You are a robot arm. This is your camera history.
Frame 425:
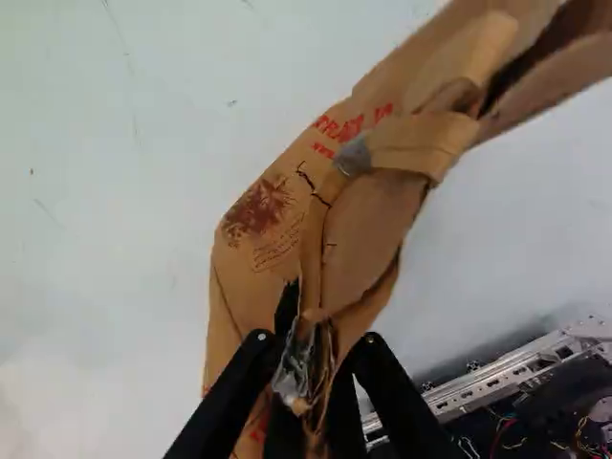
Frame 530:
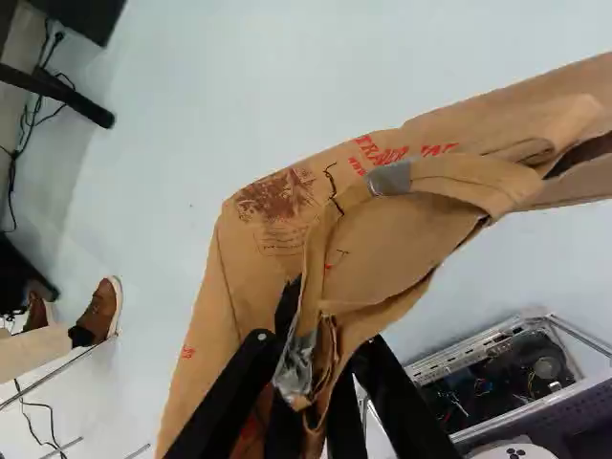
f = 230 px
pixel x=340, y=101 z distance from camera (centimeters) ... 66.2
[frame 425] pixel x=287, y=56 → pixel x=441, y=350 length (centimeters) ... 58.4
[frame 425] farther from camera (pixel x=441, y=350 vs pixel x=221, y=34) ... pixel x=441, y=350
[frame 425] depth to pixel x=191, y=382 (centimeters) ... 50.9
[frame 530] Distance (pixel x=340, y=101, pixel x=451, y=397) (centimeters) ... 85.0
